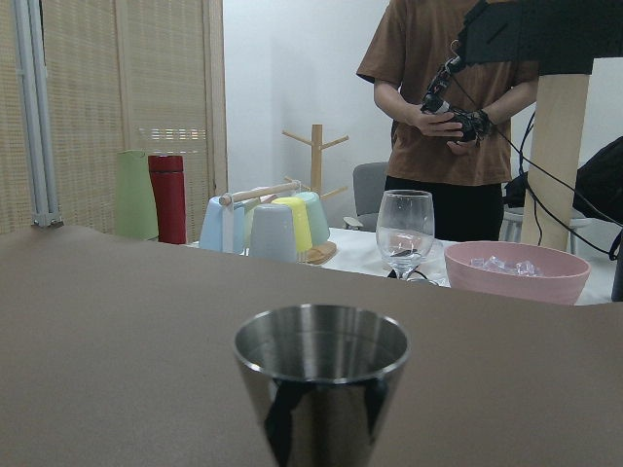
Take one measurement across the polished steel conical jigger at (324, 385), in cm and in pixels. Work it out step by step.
Actual size ≈ 3.9 cm
Opposite edges: (246, 385), (395, 385)
Size in pixels = 395 - 246 = 149 px
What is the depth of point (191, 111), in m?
1.836
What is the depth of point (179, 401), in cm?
28.8
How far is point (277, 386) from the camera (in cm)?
11.1
